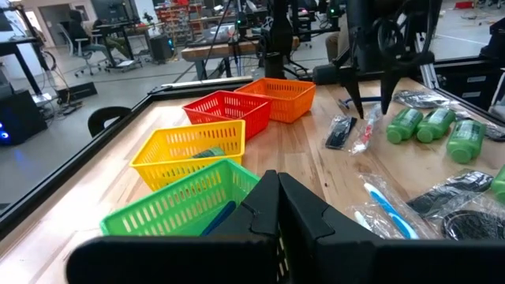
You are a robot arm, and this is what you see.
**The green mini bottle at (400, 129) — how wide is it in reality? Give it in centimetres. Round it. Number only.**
4

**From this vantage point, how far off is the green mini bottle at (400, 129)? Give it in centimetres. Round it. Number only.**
45

